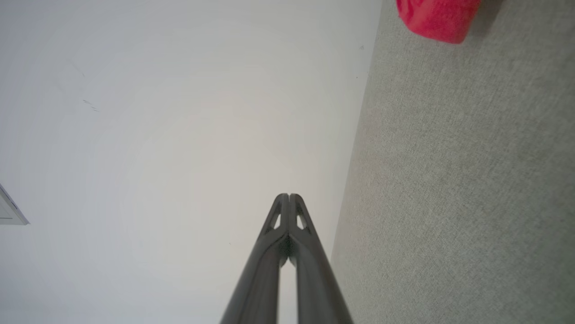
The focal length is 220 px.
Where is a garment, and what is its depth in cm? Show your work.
Pixel: (438, 18)
Endpoints: (403, 22), (471, 22)
Span in the image = 471 − 403 = 68 px
Real span ≈ 3.9 cm
Depth = focal length × real span ÷ span in the image = 220 × 3.9 ÷ 68 = 12.6 cm
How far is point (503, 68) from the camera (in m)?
0.121
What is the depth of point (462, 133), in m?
0.151
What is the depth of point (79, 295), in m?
0.818
